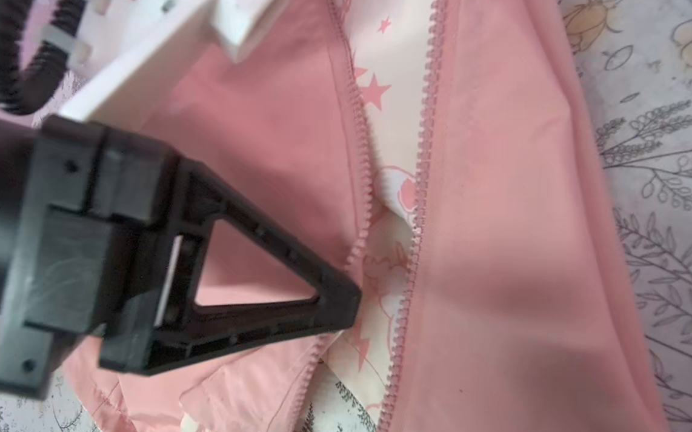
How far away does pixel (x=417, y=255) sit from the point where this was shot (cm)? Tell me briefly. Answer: 15.8 cm, roughly.
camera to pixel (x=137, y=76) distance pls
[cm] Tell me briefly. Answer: 11.2 cm from the camera.
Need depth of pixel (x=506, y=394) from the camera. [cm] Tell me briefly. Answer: Close to 14.1 cm.
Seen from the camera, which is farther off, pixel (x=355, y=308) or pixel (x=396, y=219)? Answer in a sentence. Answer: That would be pixel (x=396, y=219).
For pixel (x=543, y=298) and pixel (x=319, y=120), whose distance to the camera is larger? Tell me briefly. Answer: Looks like pixel (x=319, y=120).
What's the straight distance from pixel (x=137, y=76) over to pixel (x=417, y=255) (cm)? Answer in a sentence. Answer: It's about 11.1 cm.
